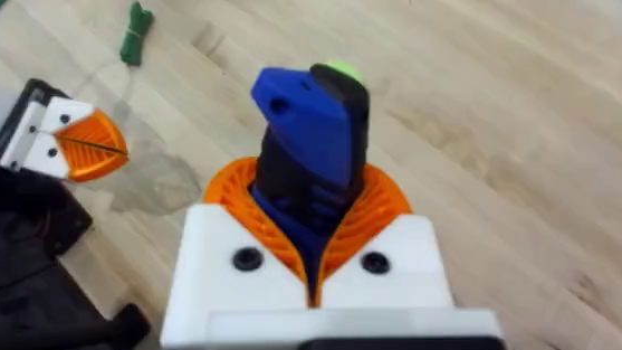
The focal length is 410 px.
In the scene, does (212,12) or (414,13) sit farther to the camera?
(212,12)

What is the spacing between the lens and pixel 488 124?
55.5 cm

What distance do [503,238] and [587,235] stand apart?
0.313 feet

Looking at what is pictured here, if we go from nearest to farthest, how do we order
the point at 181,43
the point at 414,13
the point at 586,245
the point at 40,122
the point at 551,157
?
1. the point at 40,122
2. the point at 586,245
3. the point at 551,157
4. the point at 414,13
5. the point at 181,43

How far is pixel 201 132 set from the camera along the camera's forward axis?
24.38 inches

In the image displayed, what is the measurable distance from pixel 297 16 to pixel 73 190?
0.448 metres

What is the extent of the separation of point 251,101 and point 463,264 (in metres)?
0.375

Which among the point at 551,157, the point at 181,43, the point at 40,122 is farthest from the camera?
the point at 181,43

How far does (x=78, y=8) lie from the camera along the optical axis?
754 millimetres

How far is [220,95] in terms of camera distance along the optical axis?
637 mm

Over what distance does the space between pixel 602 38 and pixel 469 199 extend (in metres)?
0.309

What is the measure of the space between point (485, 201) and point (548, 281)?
112 millimetres

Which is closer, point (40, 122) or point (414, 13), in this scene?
point (40, 122)

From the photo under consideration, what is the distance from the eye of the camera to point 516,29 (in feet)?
1.958

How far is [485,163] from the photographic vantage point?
53.7 centimetres

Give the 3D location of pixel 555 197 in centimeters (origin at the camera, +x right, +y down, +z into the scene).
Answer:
(30.2, 2.7, 51.1)

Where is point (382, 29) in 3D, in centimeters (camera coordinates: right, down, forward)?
(11.2, -22.8, 63.3)

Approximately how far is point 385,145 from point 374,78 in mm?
110

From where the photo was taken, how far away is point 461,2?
0.627 metres

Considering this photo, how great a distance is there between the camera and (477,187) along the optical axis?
0.529 m

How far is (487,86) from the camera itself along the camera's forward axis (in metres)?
0.574

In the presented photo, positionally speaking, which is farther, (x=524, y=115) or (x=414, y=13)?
(x=414, y=13)

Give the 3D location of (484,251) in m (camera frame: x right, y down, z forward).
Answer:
(0.209, 0.092, 0.502)
